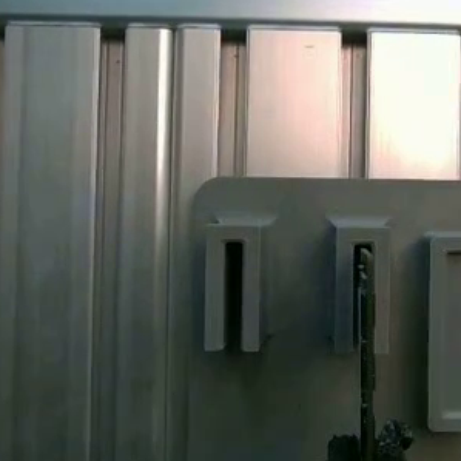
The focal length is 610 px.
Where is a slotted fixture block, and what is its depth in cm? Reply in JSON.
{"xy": [235, 239], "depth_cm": 17.3}
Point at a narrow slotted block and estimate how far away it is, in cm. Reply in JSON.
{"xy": [457, 255], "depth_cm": 18.6}
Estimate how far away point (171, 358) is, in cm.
19.7
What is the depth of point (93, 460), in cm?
19.6
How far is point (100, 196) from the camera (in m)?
0.198
